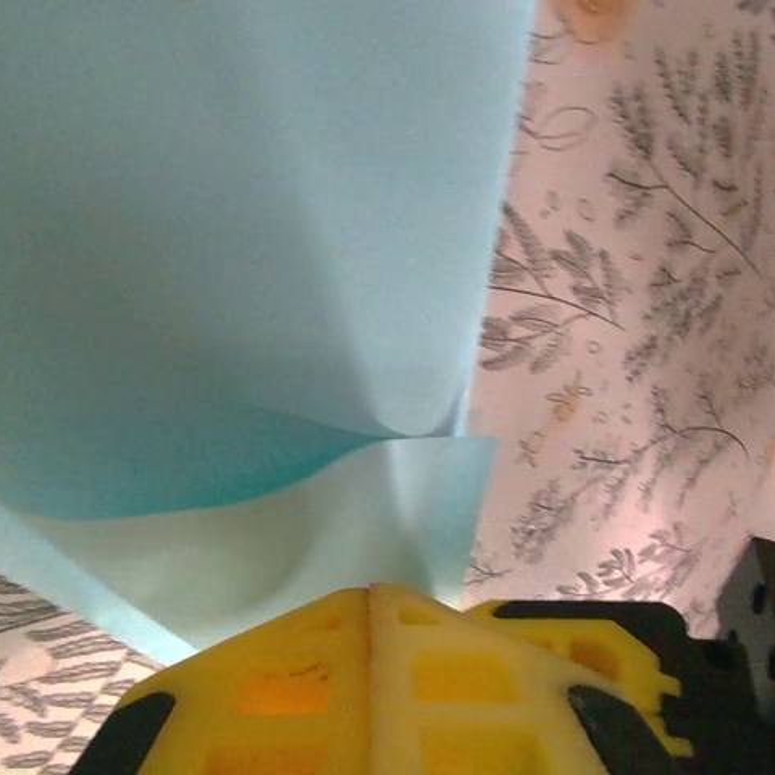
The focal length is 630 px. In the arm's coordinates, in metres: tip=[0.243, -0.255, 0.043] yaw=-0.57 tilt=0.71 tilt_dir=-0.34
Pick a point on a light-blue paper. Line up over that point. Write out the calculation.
Light-blue paper: at (201, 218)
Where the gripper would land: (276, 548)
Gap right in the picture ≈ -0.008 m
Gap up in the picture ≈ 0.058 m
Picture right, in the arm's axes = (cos(yaw), sin(yaw)) = (cos(-0.57), sin(-0.57)) = (0.842, -0.540)
Picture up, in the arm's axes = (-sin(yaw), cos(yaw)) = (0.540, 0.842)
Move = gap right × picture right + gap up × picture up = -0.008 × (0.842, -0.540) + 0.058 × (0.540, 0.842) = (0.025, 0.053) m
New position = tip + move = (0.243, -0.255) + (0.025, 0.053) = (0.268, -0.202) m
Length of the move = √(0.025² + 0.053²) = 0.059 m
Lined up before moving (within 0.02 m)? 0.059 ≥ 0.02, so no
